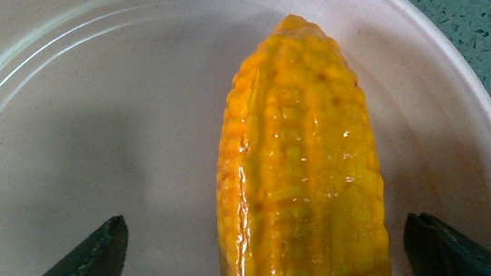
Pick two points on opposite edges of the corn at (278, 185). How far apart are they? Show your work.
Real span ≈ 4.0 cm
Opposite edges: (217, 186), (383, 184)
Span in the image = √((383 − 217)² + (186 − 184)²) = 166 px
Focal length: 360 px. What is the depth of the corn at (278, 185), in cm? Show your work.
Depth = focal length × real span / span in the image = 360 × 4.0 / 166 = 8.7 cm
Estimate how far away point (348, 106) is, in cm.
8.7
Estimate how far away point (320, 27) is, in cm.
11.1
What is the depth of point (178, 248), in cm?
11.9
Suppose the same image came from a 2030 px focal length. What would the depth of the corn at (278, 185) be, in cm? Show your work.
Depth = focal length × real span / span in the image = 2030 × 4.0 / 166 = 48.9 cm
